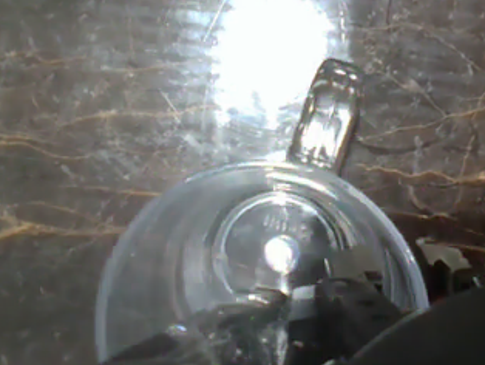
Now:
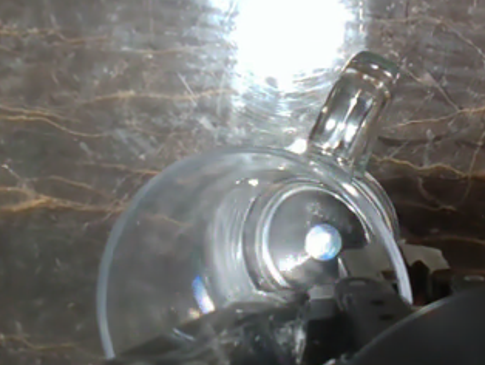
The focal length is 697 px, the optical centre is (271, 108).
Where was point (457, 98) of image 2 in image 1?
[443, 103]
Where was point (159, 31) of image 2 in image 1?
[140, 49]
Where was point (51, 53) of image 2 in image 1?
[30, 75]
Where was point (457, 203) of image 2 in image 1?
[450, 210]
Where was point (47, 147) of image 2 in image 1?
[28, 172]
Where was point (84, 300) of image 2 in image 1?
[70, 330]
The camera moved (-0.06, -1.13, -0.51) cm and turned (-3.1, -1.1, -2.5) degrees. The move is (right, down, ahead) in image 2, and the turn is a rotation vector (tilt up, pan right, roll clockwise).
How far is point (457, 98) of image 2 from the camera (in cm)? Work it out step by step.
Same point in image 1: (443, 103)
Lens distortion: small
Without the rotation = (443, 103) rotated by (3.1, 1.1, 2.5) degrees = (458, 73)
Shift in y = 73 - 98 = -25 px
Pixels from centre = 73 - 108 = -35 px
Depth = (focal length * move down - pixels from centre * move ahead) / shift = (697 * (-1.13) - (-35) * (-0.51)) / (-25) = (-787.61 - 17.85) / (-25) = -805.46 / (-25) = 32.2 cm
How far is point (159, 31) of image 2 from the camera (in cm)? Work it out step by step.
Same point in image 1: (140, 49)
Lens distortion: small
Without the rotation = (140, 49) rotated by (3.1, 1.1, 2.5) degrees = (157, 6)
Shift in y = 6 - 31 = -25 px
Pixels from centre = 6 - 108 = -102 px
Depth = (focal length * move down - pixels from centre * move ahead) / shift = (697 * (-1.13) - (-102) * (-0.51)) / (-25) = (-787.61 - 52.02) / (-25) = -839.63 / (-25) = 33.6 cm
